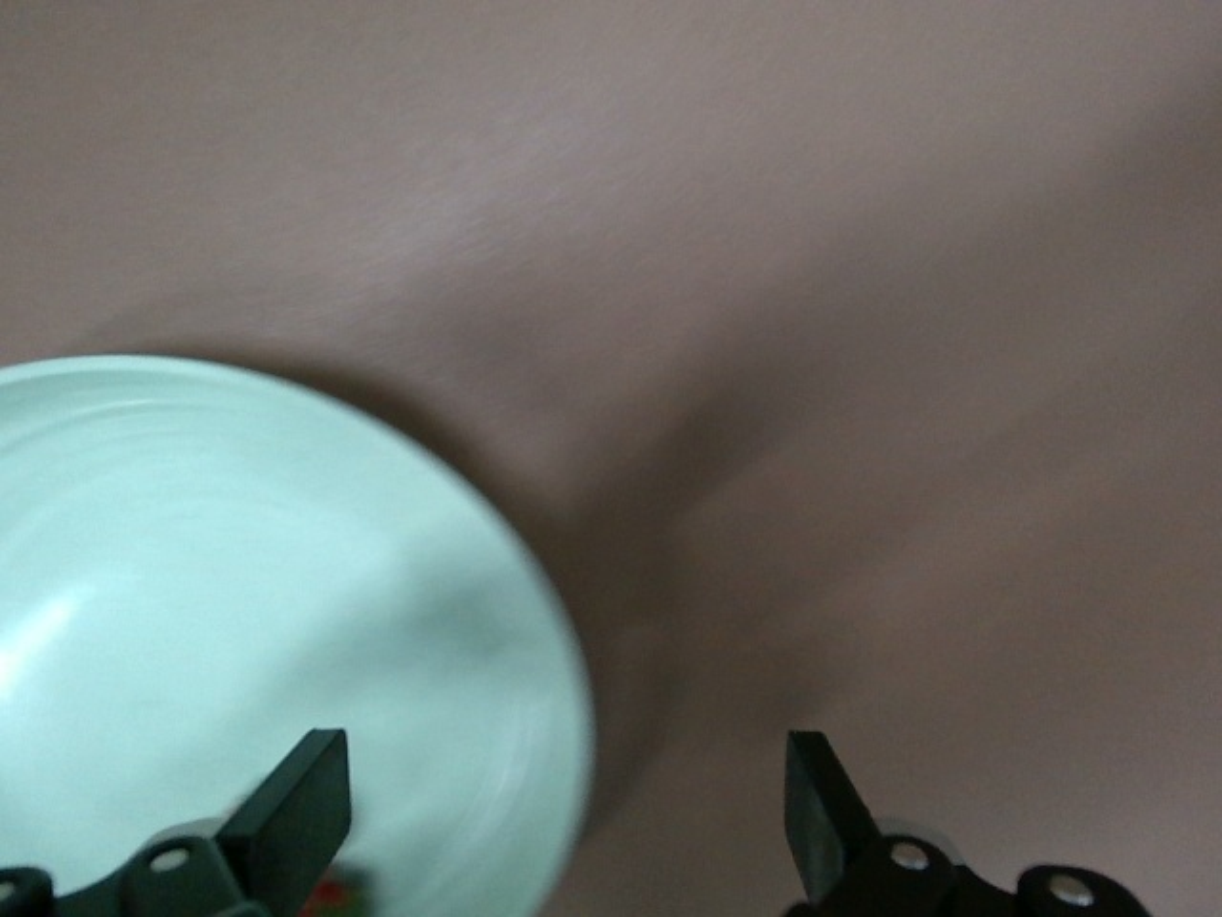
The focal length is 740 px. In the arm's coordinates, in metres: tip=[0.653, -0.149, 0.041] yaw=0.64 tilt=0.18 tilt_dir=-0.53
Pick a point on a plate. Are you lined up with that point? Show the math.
Plate: pixel (243, 568)
Spot straight below the gripper: (568, 672)
Gap right in the picture ~ -0.084 m
Gap up in the picture ~ 0.030 m
Picture right, in the arm's axes = (cos(yaw), sin(yaw)) = (cos(0.64), sin(0.64)) = (0.802, 0.597)
Picture up, in the arm's axes = (-sin(yaw), cos(yaw)) = (-0.597, 0.802)
Move = gap right * picture right + gap up * picture up = -0.084 * (0.802, 0.597) + 0.030 * (-0.597, 0.802) = (-0.085, -0.026) m
Goal = tip + move = (0.653, -0.149) + (-0.085, -0.026) = (0.568, -0.175) m
Length of the move = sqrt((-0.085)**2 + (-0.026)**2) = 0.089 m
Lined up (within 0.02 m)? 0.089 >= 0.02, so no
